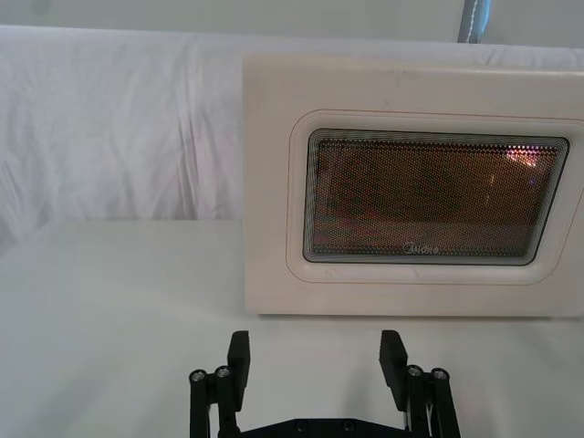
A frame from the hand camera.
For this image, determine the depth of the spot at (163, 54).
~0.596 metres

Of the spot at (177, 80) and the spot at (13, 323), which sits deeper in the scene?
the spot at (177, 80)

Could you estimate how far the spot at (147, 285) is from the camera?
~0.446 metres

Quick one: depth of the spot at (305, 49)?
~0.613 metres

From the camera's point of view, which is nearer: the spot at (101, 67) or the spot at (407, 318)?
the spot at (407, 318)

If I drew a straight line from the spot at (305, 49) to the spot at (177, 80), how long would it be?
~0.223 metres

